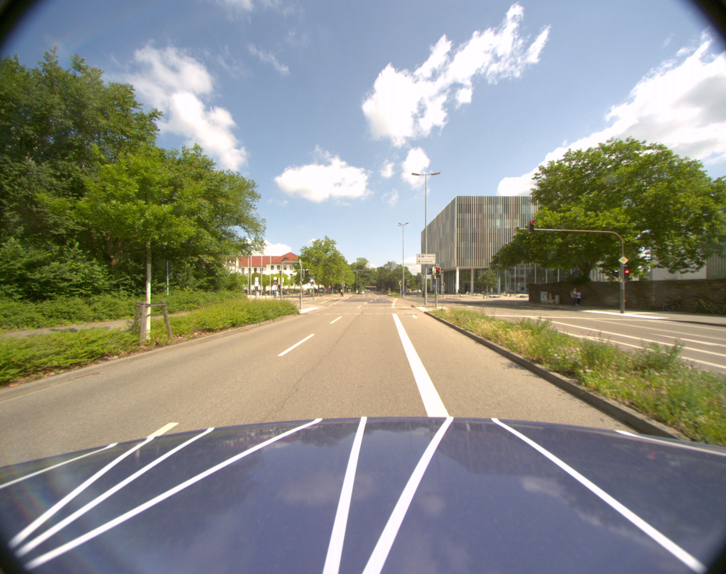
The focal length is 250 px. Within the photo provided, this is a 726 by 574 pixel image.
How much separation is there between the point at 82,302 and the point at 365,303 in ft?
74.3

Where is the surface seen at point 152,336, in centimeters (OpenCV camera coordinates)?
(-581, 127, 697)

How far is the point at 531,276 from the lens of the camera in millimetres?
66936

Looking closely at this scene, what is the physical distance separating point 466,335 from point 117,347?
901 centimetres

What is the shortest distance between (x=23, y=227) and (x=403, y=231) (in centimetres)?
4571

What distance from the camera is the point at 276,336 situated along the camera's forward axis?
30.3ft

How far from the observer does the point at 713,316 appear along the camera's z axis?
15.7 m

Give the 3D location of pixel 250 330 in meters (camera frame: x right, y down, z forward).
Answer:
(-4.71, 1.66, 10.55)

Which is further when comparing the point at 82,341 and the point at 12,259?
the point at 12,259

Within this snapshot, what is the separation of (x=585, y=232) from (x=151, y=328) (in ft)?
82.7

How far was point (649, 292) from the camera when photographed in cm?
1967

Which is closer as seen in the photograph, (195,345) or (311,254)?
(195,345)

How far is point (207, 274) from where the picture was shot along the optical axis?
64.2 ft

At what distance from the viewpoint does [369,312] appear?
59.4ft

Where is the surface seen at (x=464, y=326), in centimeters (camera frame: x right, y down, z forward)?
(321, 118, 817)

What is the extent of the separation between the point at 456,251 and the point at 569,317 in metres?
60.2

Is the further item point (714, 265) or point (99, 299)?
point (714, 265)

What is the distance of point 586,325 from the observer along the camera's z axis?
11721mm

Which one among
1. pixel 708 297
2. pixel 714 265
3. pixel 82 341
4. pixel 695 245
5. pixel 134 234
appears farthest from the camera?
pixel 714 265

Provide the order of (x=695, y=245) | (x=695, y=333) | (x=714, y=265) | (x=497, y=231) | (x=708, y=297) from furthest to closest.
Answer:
1. (x=497, y=231)
2. (x=714, y=265)
3. (x=695, y=245)
4. (x=708, y=297)
5. (x=695, y=333)

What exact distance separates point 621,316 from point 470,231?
58600mm

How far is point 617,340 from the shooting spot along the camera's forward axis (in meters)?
8.18

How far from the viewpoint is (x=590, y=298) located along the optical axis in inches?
967
